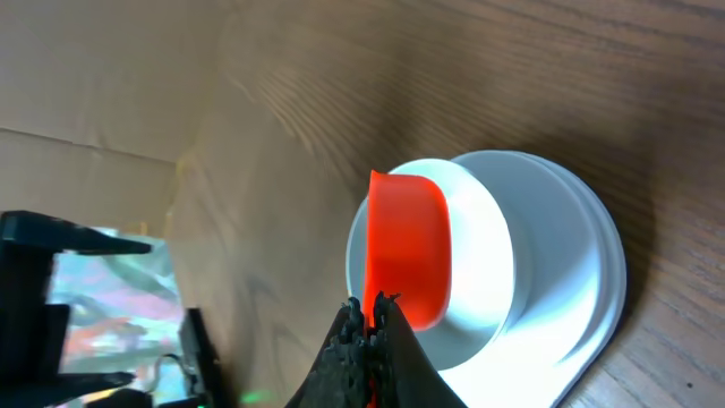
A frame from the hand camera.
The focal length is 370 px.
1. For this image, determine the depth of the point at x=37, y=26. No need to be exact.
66 cm.
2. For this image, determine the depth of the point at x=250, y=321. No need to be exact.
52 cm.
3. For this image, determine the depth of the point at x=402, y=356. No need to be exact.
7 cm.
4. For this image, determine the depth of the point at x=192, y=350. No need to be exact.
61 cm.
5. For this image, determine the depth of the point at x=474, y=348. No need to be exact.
19 cm.
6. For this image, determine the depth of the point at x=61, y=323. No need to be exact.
26 cm.
